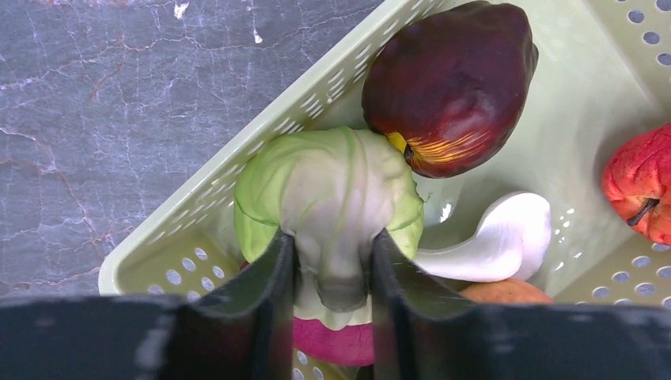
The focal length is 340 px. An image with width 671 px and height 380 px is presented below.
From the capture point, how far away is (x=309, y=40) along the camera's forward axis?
0.670 ft

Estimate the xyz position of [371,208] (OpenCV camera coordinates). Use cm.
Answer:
(1.1, 0.6, 12.5)

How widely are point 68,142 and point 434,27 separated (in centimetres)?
22.2

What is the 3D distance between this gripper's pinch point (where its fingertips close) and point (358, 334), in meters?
0.068

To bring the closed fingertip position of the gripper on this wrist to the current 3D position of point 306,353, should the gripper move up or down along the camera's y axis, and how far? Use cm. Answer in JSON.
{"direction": "down", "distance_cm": 7.1}

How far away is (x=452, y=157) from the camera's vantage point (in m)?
0.148

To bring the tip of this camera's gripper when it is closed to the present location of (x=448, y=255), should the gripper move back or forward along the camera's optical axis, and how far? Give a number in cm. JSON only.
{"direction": "forward", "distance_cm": 4.9}

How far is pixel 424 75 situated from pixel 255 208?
8.9 cm

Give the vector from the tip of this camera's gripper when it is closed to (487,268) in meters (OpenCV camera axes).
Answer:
(0.083, 0.024, 0.038)

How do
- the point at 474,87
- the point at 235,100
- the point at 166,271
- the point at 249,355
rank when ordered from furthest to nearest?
the point at 235,100 → the point at 166,271 → the point at 474,87 → the point at 249,355

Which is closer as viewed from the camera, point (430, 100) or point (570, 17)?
point (430, 100)

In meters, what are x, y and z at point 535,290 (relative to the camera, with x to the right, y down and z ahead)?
(0.105, 0.053, 0.183)

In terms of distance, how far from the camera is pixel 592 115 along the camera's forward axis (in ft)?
0.695

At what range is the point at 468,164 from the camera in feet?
0.504

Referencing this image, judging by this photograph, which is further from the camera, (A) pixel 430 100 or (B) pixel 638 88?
(B) pixel 638 88

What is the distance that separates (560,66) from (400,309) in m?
0.210

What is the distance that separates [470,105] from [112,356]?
14.1 cm

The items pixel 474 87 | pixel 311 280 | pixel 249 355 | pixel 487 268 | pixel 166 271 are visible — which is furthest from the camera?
pixel 487 268

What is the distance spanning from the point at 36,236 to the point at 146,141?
9.6 centimetres

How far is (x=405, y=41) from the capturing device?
0.488 feet

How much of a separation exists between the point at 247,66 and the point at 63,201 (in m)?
0.144

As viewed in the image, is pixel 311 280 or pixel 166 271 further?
pixel 166 271

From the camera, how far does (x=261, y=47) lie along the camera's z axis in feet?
0.669

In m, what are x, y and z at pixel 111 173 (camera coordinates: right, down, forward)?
(-0.143, -0.011, 0.212)

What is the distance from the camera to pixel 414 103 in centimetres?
14.3

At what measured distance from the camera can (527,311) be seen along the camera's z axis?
33 mm

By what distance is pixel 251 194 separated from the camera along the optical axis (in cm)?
14.1
